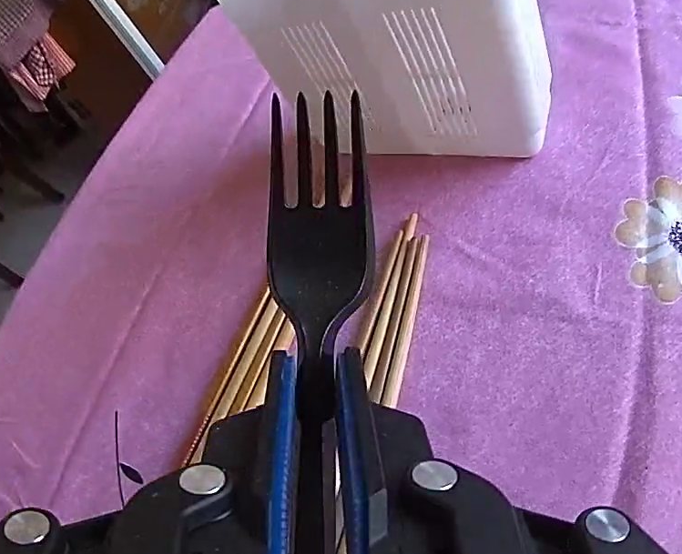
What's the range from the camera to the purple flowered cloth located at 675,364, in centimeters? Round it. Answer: The z-distance from the camera to the purple flowered cloth located at 675,364 is 18cm.
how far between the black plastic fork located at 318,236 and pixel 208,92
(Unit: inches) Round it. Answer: The actual distance between the black plastic fork located at 318,236 and pixel 208,92 is close to 13in.
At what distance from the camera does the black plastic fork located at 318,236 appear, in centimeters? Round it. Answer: In this image, the depth of the black plastic fork located at 318,236 is roughly 14cm.
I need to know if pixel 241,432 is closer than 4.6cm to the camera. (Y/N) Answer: N.
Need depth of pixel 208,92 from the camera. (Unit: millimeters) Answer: Relative to the camera, pixel 208,92 sits at a depth of 428mm.
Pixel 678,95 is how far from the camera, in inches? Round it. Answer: The depth of pixel 678,95 is 10in.
